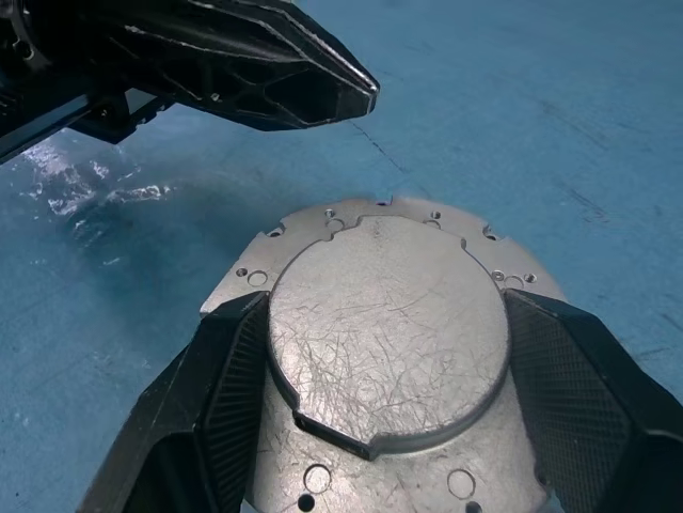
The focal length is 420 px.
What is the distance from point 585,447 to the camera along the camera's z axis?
0.219 feet

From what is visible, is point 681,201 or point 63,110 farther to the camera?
point 681,201

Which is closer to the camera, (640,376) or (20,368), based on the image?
(640,376)

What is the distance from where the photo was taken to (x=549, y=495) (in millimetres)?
76

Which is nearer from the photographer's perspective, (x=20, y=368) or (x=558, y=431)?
(x=558, y=431)

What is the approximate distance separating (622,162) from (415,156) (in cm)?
8.8

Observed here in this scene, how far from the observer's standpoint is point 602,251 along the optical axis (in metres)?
0.153

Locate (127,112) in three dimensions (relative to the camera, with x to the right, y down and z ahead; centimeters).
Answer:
(-6.7, -4.7, 13.5)

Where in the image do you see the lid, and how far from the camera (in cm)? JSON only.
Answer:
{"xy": [390, 332], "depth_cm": 9.1}

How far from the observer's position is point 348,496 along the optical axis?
74 millimetres

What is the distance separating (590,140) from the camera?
18.8cm

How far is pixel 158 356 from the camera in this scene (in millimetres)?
137

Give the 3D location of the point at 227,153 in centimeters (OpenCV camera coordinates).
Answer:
(-5.1, -4.9, 19.7)

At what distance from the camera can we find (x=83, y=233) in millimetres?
171

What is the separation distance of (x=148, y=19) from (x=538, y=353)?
0.114m

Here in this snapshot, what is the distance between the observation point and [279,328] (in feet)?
0.306

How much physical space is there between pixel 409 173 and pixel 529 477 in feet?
0.426
